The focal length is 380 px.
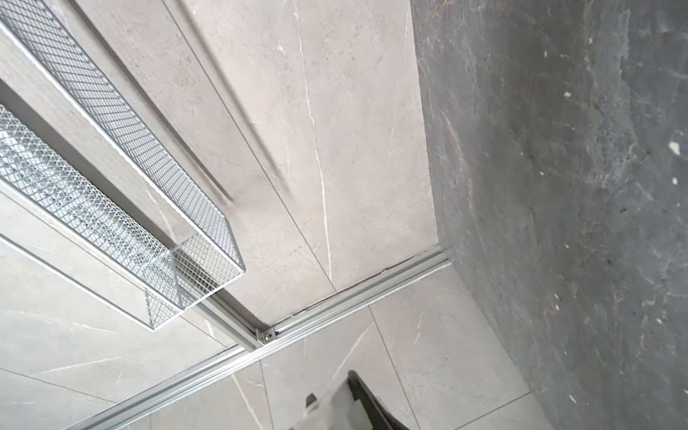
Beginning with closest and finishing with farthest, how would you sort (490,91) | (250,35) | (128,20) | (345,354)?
(490,91), (128,20), (250,35), (345,354)

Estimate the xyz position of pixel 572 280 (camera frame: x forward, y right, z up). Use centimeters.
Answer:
(30.7, 18.9, -5.2)

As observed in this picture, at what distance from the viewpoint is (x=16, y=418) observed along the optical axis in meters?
0.697

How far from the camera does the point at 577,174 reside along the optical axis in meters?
0.247

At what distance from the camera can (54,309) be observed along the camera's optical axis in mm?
551

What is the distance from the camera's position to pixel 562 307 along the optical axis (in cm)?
34.3

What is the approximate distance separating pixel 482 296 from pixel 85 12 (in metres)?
0.581

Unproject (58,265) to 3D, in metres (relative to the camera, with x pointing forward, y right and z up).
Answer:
(0.508, -0.374, -0.064)

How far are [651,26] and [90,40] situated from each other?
0.420 meters

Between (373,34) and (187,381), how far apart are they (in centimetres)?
71.4

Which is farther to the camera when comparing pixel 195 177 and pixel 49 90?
pixel 195 177

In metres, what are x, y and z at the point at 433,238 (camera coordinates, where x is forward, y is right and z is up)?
(0.770, 0.182, -0.047)

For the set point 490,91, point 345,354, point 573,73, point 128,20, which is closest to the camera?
point 573,73

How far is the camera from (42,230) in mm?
466

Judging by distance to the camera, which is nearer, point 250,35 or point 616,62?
point 616,62

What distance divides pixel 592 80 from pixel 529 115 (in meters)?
0.071

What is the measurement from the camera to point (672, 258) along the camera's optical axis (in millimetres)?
199

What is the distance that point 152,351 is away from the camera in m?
0.703

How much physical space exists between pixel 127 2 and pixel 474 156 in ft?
1.148

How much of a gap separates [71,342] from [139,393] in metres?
0.234

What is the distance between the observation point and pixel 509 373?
64.5cm

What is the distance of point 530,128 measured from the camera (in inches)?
11.01

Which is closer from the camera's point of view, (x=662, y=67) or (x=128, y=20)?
(x=662, y=67)
